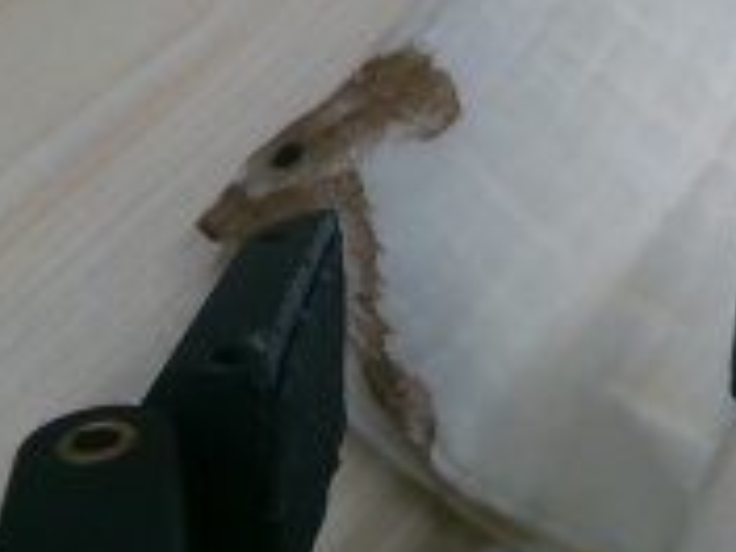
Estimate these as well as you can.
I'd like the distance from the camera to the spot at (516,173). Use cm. 13.7
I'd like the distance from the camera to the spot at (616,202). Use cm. 13.5
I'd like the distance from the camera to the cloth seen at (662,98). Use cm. 14.5
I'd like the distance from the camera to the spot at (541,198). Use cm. 13.5
